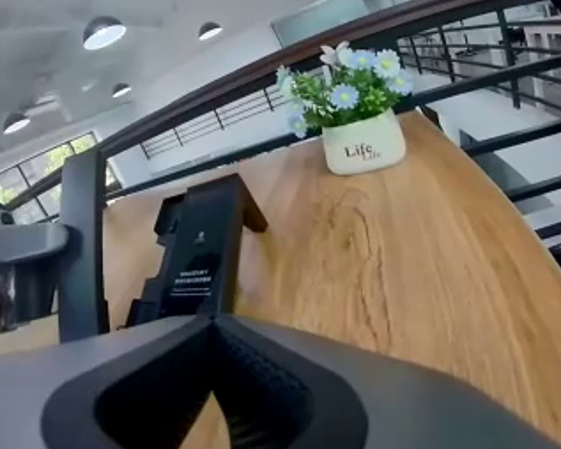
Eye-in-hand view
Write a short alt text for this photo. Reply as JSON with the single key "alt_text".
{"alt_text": "Gripper view of a wooden table with a black device and a white pot of pale blue flowers, beside dark railings in a bright indoor space"}

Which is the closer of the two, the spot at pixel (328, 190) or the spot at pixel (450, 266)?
the spot at pixel (450, 266)

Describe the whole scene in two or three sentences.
A wooden tabletop beside dark railings holds a white pot of pale blue and white flowers and a black device or stand with small printed text. Grey and black gripper parts fill the bottom of the view. Behind the table is a bright indoor space with white walls, round ceiling lamps and a window showing greenery.

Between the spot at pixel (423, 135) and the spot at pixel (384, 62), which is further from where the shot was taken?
the spot at pixel (423, 135)

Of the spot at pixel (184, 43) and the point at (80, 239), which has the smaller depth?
the point at (80, 239)

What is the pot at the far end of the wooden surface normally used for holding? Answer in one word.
Plants

